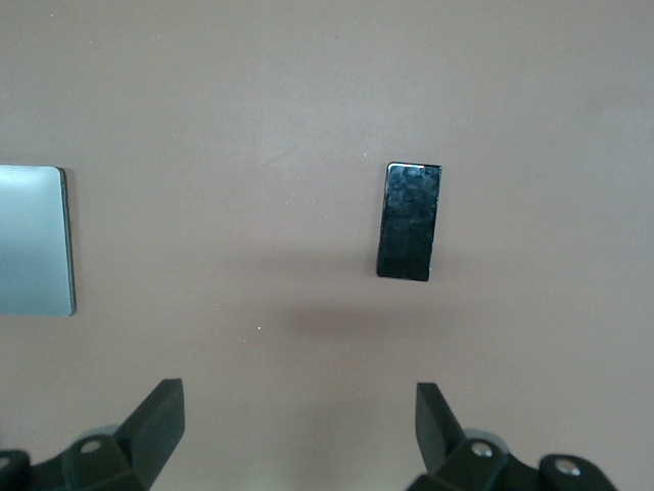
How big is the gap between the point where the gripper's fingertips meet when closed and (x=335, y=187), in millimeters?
397

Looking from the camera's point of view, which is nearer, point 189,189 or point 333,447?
point 189,189

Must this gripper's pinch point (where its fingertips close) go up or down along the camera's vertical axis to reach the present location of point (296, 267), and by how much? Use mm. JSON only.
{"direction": "up", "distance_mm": 31}

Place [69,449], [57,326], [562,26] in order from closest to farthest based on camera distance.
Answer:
[69,449] → [562,26] → [57,326]

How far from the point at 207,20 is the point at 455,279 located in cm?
47.4

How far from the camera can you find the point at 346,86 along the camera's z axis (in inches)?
20.19

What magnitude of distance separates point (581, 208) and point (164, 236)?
22.60 inches

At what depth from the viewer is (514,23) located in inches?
19.50

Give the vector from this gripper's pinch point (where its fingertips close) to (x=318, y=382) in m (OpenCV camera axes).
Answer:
(-0.006, 0.138, 0.416)

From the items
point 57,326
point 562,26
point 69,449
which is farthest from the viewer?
point 57,326

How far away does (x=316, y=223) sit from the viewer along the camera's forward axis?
54.3cm

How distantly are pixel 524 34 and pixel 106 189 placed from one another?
1.930 ft

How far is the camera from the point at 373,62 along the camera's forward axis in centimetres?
50.7

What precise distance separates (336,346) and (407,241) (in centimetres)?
18.0

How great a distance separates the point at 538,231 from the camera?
538 mm

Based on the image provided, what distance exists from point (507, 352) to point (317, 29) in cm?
51.2

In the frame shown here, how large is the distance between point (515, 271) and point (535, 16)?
1.078 ft

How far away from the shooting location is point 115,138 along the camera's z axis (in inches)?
20.86

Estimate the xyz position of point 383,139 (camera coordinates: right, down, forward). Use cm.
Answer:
(7.2, -14.2, 52.4)

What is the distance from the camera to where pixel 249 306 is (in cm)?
56.3

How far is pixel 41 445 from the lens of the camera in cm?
60.7

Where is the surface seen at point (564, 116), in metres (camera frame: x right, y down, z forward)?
(0.307, -0.171, 0.512)

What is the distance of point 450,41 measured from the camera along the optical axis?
50.1cm

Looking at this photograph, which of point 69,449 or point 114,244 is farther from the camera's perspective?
point 114,244

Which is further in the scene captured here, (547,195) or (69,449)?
(547,195)

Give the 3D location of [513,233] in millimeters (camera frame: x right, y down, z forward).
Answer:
(252, -18, 539)

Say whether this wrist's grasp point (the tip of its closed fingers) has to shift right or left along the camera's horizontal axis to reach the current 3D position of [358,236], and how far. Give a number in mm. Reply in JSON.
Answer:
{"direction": "right", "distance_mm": 50}
